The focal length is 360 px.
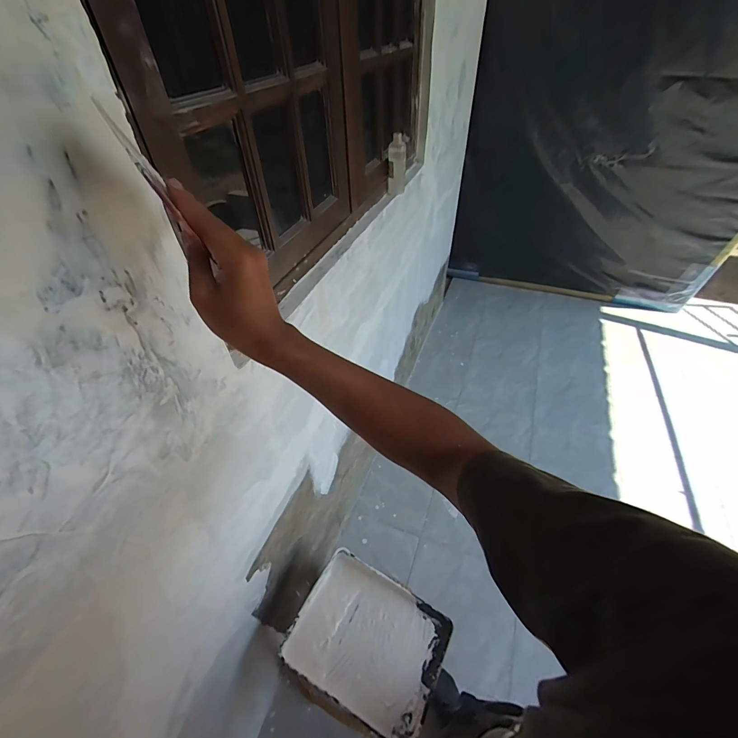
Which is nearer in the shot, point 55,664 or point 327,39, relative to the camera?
point 55,664

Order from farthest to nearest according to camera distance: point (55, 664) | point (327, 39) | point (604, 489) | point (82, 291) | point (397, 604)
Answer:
1. point (604, 489)
2. point (397, 604)
3. point (327, 39)
4. point (55, 664)
5. point (82, 291)

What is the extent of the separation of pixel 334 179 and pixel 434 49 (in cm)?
63.6

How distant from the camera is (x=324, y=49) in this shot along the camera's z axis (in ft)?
2.047

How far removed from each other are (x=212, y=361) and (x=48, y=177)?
0.863ft

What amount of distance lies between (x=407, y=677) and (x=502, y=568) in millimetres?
790

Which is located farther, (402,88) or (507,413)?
(507,413)

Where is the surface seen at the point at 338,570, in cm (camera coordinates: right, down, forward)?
(-8.3, 54.7, 97.3)

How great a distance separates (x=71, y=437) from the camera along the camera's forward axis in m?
0.349

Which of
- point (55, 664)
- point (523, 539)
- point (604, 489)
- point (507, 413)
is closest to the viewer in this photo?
point (523, 539)

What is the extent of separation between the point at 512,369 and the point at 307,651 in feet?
5.508

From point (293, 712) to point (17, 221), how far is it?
4.780 ft

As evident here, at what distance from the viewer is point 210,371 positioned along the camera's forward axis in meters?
0.504

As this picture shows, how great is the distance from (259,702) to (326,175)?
1.390m

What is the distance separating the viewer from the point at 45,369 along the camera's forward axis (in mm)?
313

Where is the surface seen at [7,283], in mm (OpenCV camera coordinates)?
(-276, -65, 274)

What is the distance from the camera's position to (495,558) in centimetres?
29.1

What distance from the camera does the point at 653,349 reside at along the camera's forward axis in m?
2.090

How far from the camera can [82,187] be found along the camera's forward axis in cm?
30.7

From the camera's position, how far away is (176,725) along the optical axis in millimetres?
656

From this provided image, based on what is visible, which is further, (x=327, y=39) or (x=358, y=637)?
(x=358, y=637)

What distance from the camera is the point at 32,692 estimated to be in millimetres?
387

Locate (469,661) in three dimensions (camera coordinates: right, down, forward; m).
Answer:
(0.346, 1.010, 1.237)
